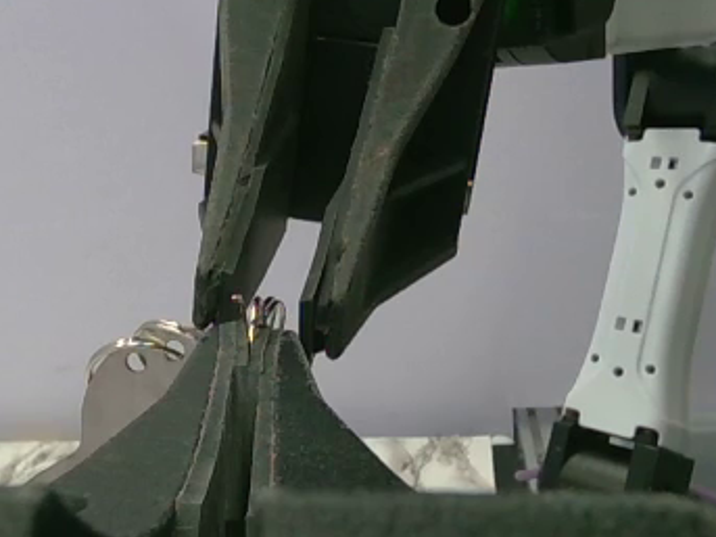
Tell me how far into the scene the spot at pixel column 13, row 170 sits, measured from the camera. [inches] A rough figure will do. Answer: 33 inches
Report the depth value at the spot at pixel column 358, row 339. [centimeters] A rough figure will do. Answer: 85 centimeters
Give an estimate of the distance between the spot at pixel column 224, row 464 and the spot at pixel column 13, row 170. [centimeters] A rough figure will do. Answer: 82 centimeters
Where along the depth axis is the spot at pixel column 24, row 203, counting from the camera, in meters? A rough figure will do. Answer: 0.84 meters
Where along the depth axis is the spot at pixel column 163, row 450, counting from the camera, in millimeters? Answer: 90 millimeters
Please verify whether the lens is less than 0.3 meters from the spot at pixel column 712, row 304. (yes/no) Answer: no
